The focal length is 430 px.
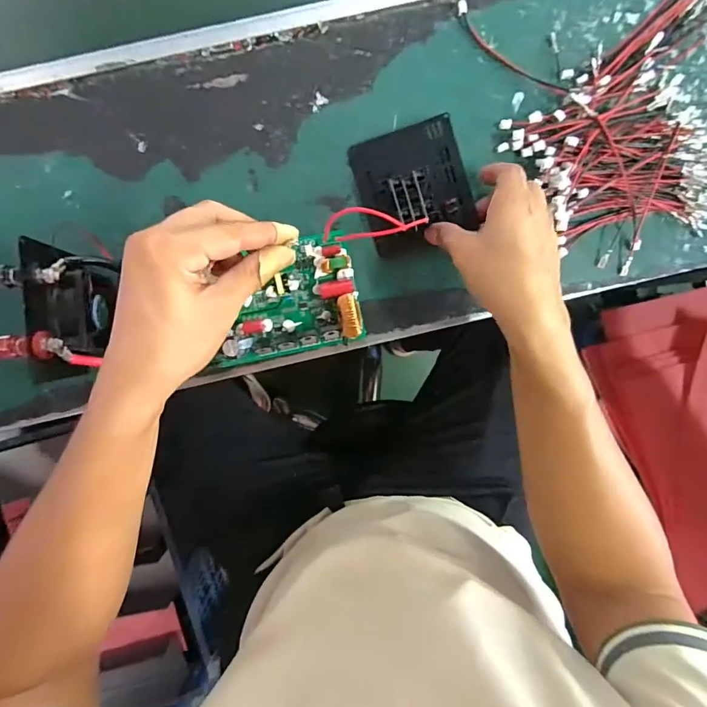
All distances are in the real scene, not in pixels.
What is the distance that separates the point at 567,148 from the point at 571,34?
103 millimetres

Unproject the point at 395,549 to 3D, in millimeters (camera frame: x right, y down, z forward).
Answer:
(35, 165, 358)

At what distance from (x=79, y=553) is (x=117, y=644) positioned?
781 millimetres

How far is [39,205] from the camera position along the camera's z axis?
35.7cm

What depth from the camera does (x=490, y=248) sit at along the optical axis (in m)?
0.287

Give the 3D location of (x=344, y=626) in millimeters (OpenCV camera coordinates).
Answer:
(-6, 197, 308)

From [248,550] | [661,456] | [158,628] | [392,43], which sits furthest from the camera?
[158,628]

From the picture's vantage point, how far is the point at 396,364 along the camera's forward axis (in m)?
1.300

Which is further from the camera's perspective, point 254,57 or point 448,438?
point 448,438

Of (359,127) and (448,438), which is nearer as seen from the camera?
(359,127)

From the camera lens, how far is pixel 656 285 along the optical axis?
1.109 meters

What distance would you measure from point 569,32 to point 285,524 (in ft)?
2.031

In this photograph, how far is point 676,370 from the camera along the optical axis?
0.870 metres

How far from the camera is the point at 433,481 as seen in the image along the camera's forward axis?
514 mm

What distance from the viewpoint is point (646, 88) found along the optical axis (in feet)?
1.194

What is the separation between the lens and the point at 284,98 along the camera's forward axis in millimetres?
359

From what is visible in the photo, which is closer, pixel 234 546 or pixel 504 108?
pixel 504 108

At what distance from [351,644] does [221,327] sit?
0.234 m

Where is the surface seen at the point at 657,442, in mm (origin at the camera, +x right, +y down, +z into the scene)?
(551, 161, 770)

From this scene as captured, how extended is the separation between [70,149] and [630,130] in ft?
1.573

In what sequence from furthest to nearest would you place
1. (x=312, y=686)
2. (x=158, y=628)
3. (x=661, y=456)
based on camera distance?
(x=158, y=628)
(x=661, y=456)
(x=312, y=686)

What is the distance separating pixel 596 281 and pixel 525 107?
0.540ft

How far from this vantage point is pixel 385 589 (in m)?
0.326
